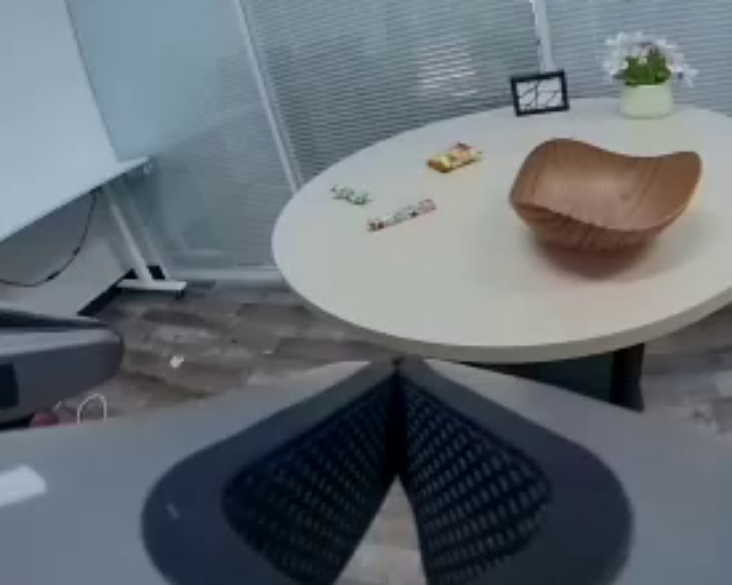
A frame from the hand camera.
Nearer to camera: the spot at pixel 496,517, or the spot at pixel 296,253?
The spot at pixel 496,517
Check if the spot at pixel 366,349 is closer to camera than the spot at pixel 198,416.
No
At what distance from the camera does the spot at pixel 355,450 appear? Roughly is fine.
4 in
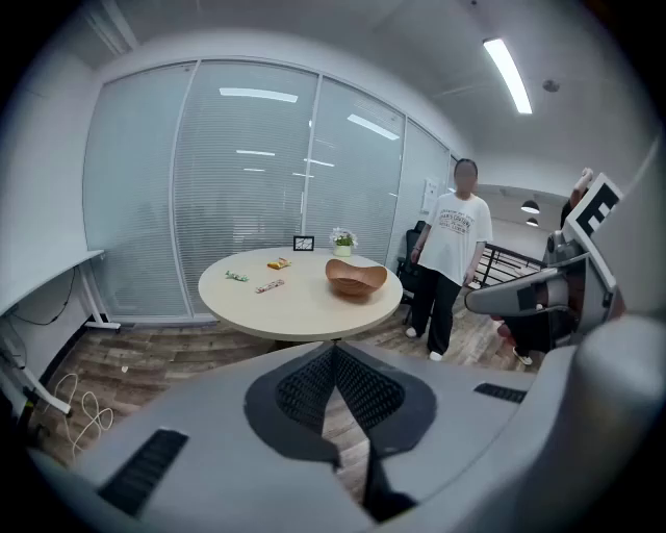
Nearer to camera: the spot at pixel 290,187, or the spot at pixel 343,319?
The spot at pixel 343,319
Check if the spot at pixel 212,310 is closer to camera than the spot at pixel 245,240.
Yes
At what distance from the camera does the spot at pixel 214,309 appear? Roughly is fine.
15 in
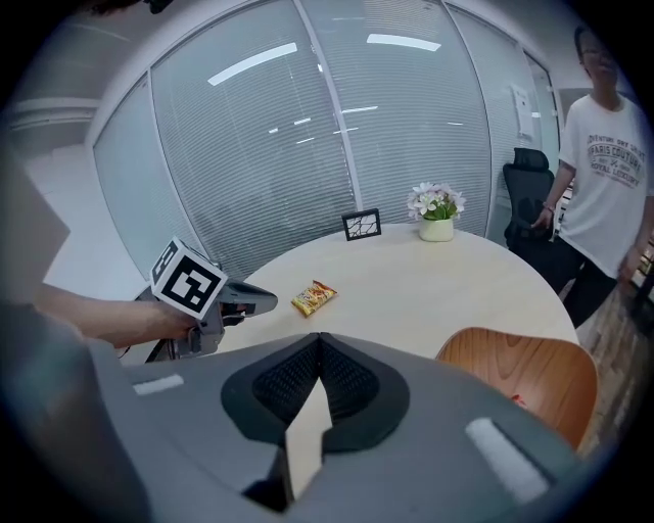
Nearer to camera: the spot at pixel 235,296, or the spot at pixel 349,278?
The spot at pixel 235,296
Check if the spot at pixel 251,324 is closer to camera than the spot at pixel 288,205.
Yes
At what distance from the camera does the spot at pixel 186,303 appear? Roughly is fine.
5 in
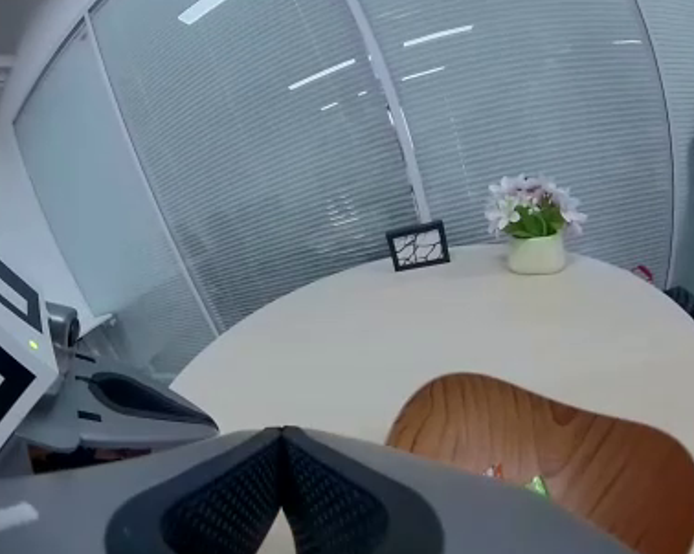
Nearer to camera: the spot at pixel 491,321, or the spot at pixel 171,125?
The spot at pixel 491,321
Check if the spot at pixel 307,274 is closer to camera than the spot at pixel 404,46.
No
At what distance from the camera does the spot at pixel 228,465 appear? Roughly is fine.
3 in
